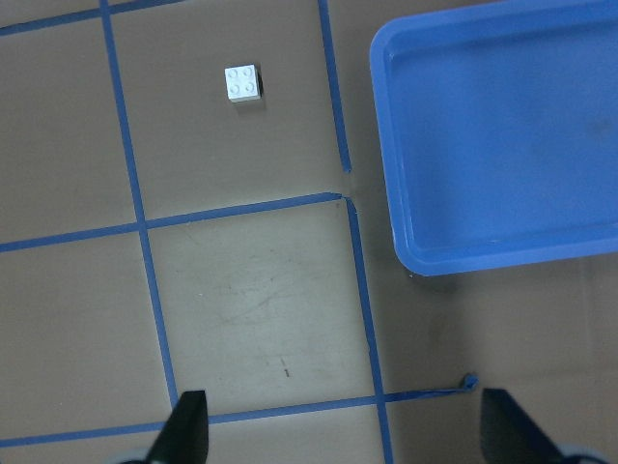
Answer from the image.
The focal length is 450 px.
Estimate how much forward motion is left before the fingertips draw level with the blue tray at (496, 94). [meters]
That'd be 0.335 m.

How far do I shift left or right to line up with the blue tray, in meters?
Estimate: 0.185 m right.

As viewed from the wrist camera, by how much is the blue tray above or below the gripper's line, in meters?
Moving 0.172 m up aligns it.

